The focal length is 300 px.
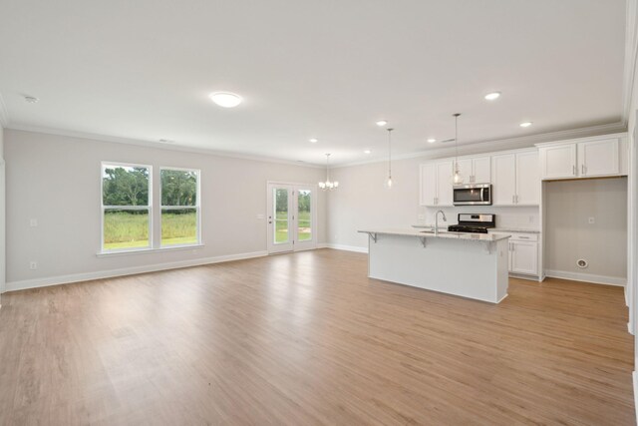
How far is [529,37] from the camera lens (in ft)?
8.16

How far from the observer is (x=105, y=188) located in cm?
590

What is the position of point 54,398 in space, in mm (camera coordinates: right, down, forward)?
(-1909, 1338, 2184)

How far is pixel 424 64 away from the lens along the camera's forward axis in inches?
117

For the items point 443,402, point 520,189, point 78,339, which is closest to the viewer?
point 443,402

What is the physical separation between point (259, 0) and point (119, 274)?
5947 mm

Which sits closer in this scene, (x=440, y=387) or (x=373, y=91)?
(x=440, y=387)

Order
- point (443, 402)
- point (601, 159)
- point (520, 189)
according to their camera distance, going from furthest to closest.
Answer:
point (520, 189)
point (601, 159)
point (443, 402)

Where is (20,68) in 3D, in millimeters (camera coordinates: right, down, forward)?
(-2973, -1439, 3014)

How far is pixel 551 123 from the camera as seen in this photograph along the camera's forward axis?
5016 millimetres

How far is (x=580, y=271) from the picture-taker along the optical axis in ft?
18.0

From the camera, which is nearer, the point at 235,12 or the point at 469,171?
the point at 235,12

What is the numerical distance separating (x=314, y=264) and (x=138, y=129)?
14.6ft

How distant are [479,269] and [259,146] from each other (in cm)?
498

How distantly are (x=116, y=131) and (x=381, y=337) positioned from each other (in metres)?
5.64

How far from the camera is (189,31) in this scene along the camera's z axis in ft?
7.88

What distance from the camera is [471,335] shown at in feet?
10.4

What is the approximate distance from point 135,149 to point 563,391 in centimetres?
739

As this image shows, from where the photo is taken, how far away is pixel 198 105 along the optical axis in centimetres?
412

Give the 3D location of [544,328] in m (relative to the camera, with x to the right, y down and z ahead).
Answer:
(2.50, 1.28, 3.35)

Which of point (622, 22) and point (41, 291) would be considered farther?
point (41, 291)

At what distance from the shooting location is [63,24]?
231cm

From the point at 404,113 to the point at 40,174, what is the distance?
617cm
